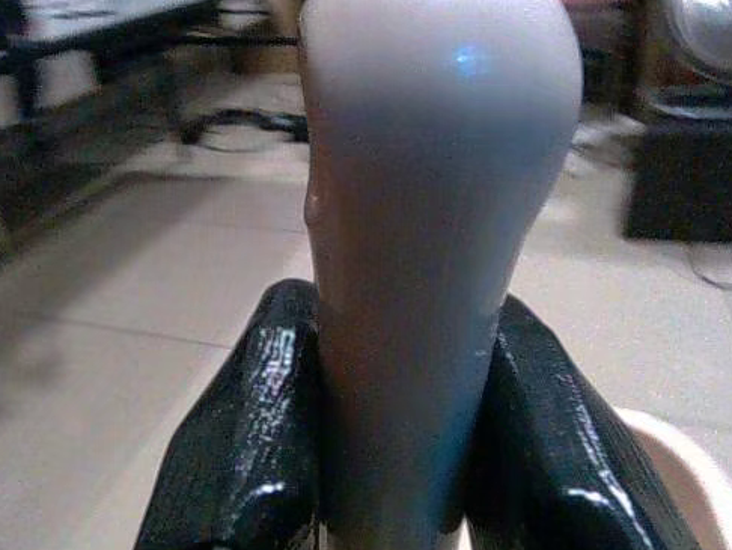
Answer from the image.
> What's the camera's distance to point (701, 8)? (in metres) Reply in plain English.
Its depth is about 1.225 metres.
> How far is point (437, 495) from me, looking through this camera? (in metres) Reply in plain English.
Depth: 0.072 metres.
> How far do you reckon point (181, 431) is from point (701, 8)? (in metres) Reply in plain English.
Roughly 1.454 metres.
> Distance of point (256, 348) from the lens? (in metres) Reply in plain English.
The camera is 0.067 metres from point (256, 348).
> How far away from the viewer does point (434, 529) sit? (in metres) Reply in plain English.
Its depth is about 0.077 metres.
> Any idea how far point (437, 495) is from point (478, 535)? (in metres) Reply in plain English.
The distance is about 0.008 metres.
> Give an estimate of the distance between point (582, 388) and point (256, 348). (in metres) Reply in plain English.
I'd say 0.036 metres.
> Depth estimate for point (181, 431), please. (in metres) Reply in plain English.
0.064 metres.
